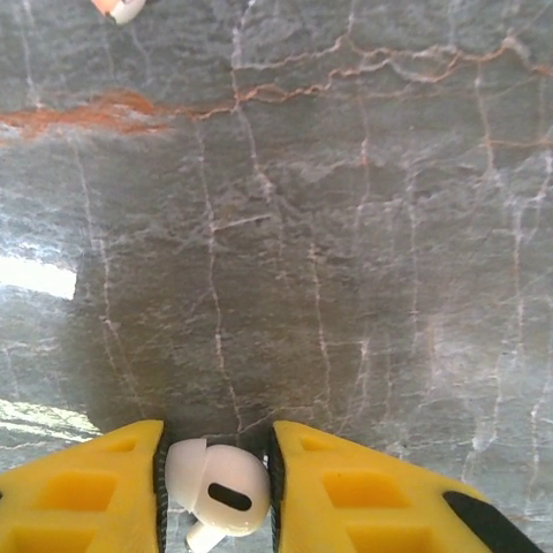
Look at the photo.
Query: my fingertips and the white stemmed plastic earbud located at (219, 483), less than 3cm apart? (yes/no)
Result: Yes.
